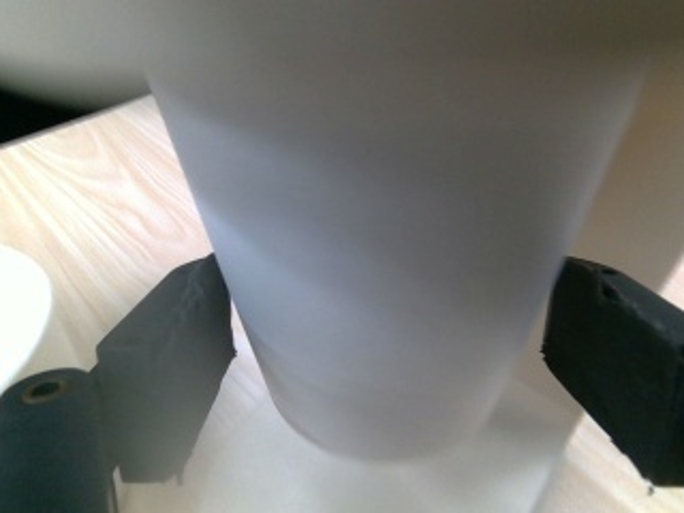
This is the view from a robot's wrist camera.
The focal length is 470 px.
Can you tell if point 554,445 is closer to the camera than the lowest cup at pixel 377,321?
No
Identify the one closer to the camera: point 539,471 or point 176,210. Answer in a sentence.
The nearer one is point 539,471.
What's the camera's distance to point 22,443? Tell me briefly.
2.1 inches, roughly.
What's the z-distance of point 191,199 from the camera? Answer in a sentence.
That's 12.5 inches.
